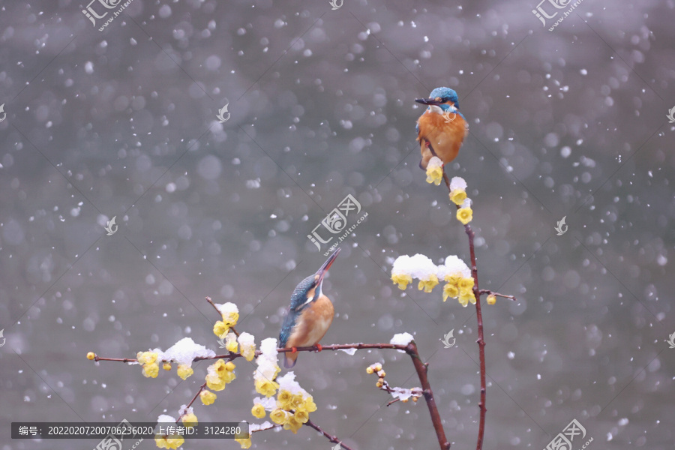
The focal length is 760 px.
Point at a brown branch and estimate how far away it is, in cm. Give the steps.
Pixel: (285, 350)
Edge pixels: (94, 359), (404, 346)
Span in the image = √((404 − 94)² + (359 − 346)²) = 310 px
True span ≈ 34.4 cm
Distance from the camera = focal length × true span / span in the image = 760 × 34.4 / 310 = 84.3 cm
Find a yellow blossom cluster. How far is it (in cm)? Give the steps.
Pixel: (435, 276)
Edge pixels: (393, 265), (472, 286)
Span in the image = √((472 − 393)² + (286 − 265)²) = 82 px
True span ≈ 9.1 cm
Distance from the camera = focal length × true span / span in the image = 760 × 9.1 / 82 = 84.3 cm
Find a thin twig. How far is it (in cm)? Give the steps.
Pixel: (192, 400)
Edge pixels: (175, 422), (205, 383)
Span in the image = √((205 − 175)² + (422 − 383)²) = 49 px
True span ≈ 5.4 cm
Distance from the camera = focal length × true span / span in the image = 760 × 5.4 / 49 = 83.8 cm
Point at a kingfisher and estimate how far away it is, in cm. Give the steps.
Pixel: (307, 314)
Edge pixels: (288, 367), (337, 248)
Span in the image = √((337 − 288)² + (367 − 248)²) = 129 px
True span ≈ 16.1 cm
Distance from the camera = focal length × true span / span in the image = 760 × 16.1 / 129 = 94.9 cm
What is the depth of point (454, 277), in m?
0.839
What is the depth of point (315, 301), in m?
0.951
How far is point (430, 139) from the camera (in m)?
0.997
